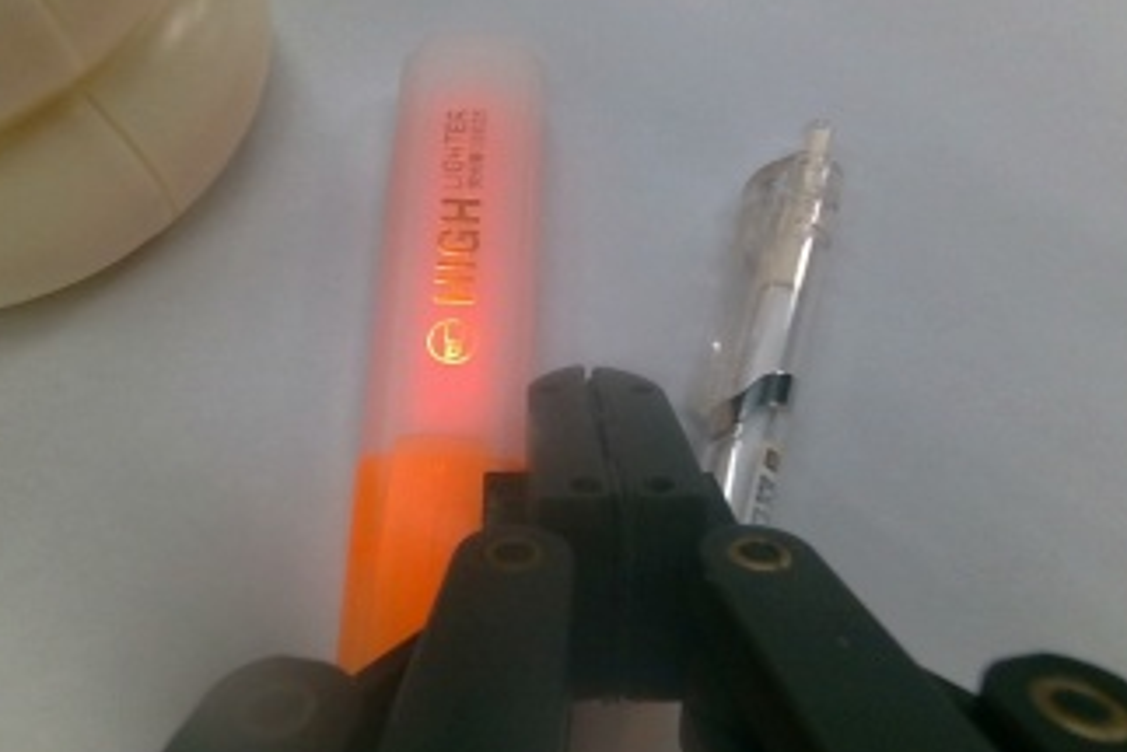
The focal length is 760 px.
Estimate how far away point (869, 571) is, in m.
0.111
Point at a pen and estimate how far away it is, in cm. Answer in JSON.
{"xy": [792, 190], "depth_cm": 12.8}
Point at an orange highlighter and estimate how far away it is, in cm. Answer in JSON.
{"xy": [453, 337], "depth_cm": 11.1}
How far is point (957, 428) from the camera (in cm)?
12.1
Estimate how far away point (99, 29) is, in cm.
9.4
